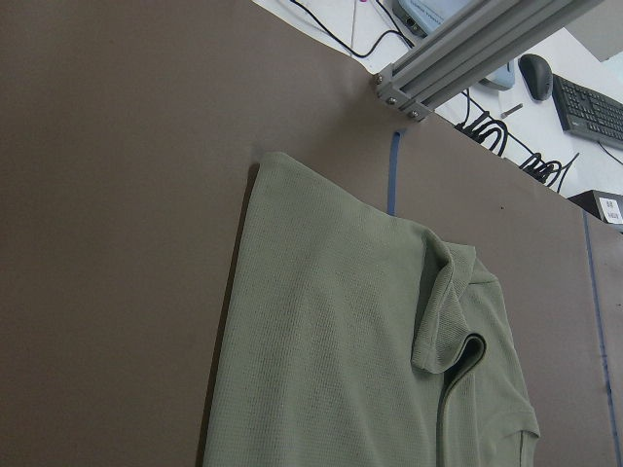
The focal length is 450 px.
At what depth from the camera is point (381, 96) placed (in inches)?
18.87

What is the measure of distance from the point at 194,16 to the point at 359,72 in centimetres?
17.9

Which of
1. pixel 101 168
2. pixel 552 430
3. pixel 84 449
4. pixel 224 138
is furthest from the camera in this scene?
pixel 552 430

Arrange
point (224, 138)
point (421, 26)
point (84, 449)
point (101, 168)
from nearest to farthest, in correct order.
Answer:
point (84, 449)
point (101, 168)
point (224, 138)
point (421, 26)

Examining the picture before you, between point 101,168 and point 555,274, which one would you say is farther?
point 555,274

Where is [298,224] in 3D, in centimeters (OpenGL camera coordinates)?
(-1.1, 1.0, -37.6)

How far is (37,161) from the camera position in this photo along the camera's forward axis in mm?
275

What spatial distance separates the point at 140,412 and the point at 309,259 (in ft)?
0.55

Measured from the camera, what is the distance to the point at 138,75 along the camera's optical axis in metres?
0.33

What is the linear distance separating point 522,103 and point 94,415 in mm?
877

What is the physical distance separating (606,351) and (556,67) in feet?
2.45

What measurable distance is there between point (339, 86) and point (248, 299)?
24.4 centimetres

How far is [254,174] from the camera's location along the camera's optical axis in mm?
366

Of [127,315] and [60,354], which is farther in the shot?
[127,315]

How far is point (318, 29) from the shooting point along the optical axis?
0.63 meters

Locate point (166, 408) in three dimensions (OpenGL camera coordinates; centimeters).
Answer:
(-8.9, -10.6, -27.8)

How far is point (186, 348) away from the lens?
295 mm

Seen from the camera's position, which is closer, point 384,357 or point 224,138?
point 224,138

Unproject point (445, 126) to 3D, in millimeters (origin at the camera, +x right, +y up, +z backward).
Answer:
(160, 131, -544)

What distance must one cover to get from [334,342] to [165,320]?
0.444 ft

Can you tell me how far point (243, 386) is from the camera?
0.31 meters

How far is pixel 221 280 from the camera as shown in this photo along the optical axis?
32.3 centimetres

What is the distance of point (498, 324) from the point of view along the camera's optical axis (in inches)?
19.33
